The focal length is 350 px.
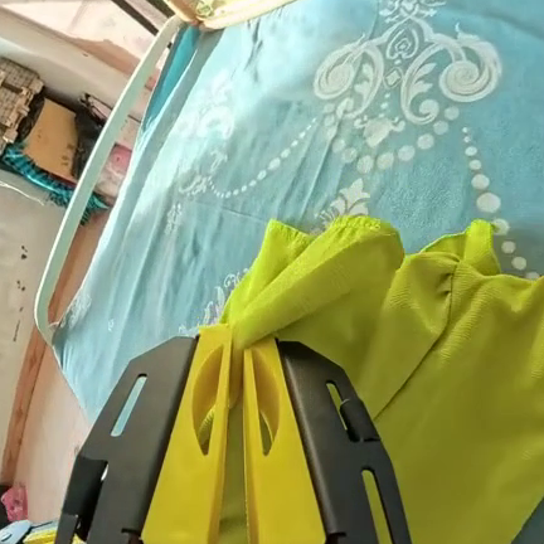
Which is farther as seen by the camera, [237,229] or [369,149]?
[237,229]

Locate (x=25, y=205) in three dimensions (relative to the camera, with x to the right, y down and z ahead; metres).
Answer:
(-2.269, -0.715, 2.803)

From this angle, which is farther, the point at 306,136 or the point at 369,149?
the point at 306,136

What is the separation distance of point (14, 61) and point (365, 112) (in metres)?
2.50

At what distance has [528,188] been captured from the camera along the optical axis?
29.4 centimetres

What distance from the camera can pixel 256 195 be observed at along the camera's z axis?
1.796 feet

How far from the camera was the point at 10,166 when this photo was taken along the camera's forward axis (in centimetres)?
212.5

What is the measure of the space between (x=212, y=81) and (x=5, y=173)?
7.458ft

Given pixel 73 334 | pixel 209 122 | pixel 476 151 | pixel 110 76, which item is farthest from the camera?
pixel 110 76

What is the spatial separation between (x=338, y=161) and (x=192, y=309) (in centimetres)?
31.4

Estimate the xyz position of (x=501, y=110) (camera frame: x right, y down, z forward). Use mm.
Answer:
(254, -187, 331)

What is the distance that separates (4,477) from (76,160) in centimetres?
381.7

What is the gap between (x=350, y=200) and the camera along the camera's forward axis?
0.43 meters

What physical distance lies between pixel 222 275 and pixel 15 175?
2.57m

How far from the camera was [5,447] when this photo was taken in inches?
119.23

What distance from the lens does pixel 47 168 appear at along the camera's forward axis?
2.25 meters

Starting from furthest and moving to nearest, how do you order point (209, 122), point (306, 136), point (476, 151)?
point (209, 122) → point (306, 136) → point (476, 151)

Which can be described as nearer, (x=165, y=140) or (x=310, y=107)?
(x=310, y=107)

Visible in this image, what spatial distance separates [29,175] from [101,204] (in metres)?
0.61

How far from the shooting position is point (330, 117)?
1.638 ft

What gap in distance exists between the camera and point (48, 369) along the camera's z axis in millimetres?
3010

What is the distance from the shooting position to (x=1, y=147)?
6.204 ft

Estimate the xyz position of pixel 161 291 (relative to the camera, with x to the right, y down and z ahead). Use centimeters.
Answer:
(-20.3, 3.2, 63.1)
